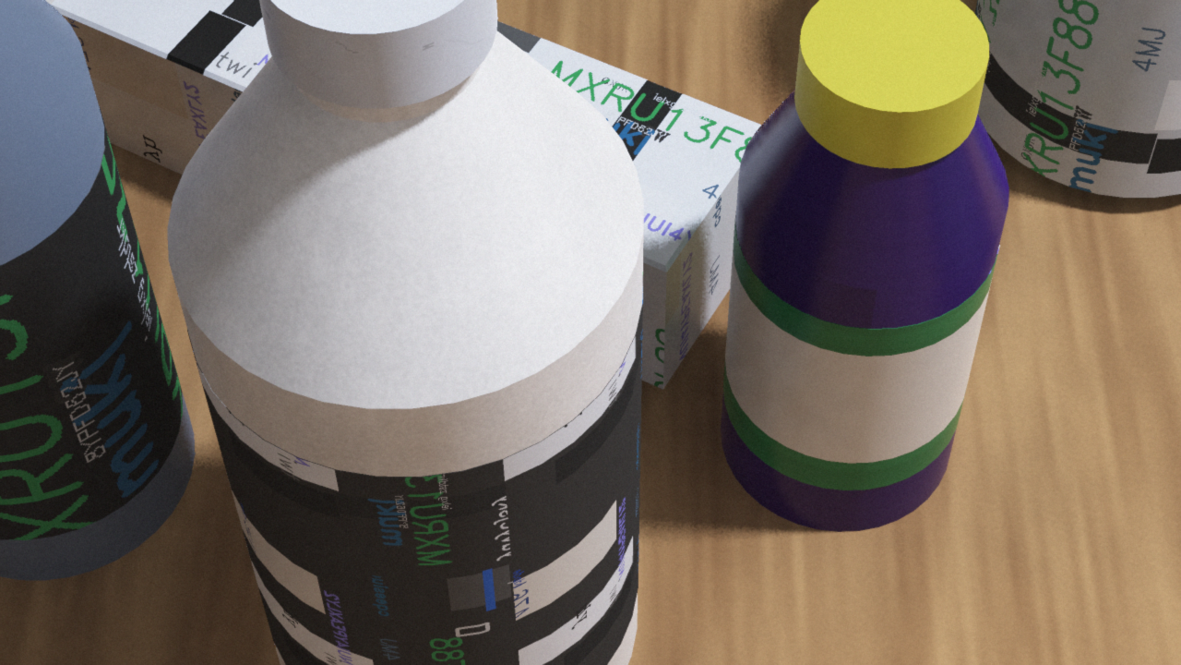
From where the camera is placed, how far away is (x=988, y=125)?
451 millimetres

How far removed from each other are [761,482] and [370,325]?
0.143 meters

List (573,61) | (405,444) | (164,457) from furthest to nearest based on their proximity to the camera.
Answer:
(573,61)
(164,457)
(405,444)

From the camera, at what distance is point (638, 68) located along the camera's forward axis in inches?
18.66

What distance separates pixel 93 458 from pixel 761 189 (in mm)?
131

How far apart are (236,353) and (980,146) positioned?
13.1 cm

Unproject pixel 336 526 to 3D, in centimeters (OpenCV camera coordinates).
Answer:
(-3.8, 2.9, 30.1)

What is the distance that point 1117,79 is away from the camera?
41.4 cm

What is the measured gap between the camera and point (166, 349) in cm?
38.4

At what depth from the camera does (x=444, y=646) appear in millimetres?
326

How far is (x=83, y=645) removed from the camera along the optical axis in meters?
0.384

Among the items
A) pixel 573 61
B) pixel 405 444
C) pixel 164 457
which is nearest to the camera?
pixel 405 444

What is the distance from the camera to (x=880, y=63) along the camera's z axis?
1.054 ft

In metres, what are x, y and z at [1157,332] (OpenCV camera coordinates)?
(0.119, 0.000, 0.426)

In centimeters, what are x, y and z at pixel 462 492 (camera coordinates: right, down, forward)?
(-1.8, 2.3, 29.2)

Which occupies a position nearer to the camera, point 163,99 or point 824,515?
point 824,515

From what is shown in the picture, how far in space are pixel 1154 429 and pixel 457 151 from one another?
0.202 m

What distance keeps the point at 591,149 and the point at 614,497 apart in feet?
0.210

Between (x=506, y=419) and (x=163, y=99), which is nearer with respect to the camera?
(x=506, y=419)

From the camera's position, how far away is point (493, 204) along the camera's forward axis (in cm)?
26.9

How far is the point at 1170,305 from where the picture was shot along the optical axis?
0.430 m

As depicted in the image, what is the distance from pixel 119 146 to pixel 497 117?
214 mm
